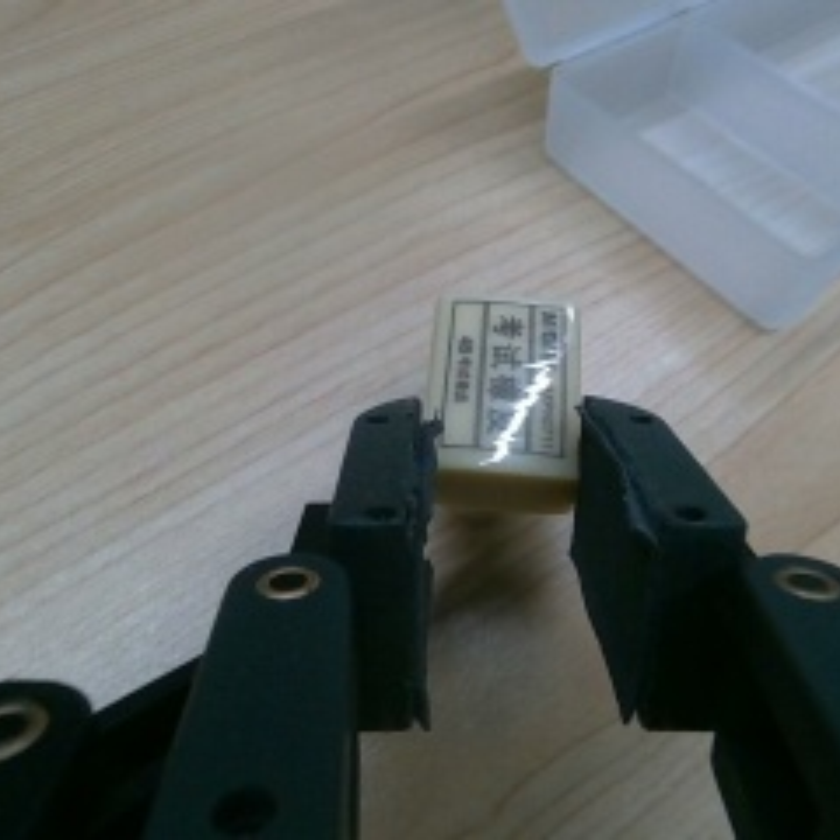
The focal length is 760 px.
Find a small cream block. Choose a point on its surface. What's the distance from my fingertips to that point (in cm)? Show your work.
Where the fingertips would meet: at (492, 471), depth ≈ 11.4 cm
Small cream block: at (505, 341), depth ≈ 10.6 cm
Ahead = object depth − fingertip depth = 10.6 − 11.4 = -0.8 cm
Right of the fingertips ≈ 0.1 cm
Down from the fingertips ≈ -1.9 cm
Straight-line distance = √(ahead² + right² + down²) = √((-0.8)² + 0.1² + (-1.9)²) = 2.1 cm
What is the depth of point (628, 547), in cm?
7.9
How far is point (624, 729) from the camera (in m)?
0.108
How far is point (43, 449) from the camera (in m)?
0.133
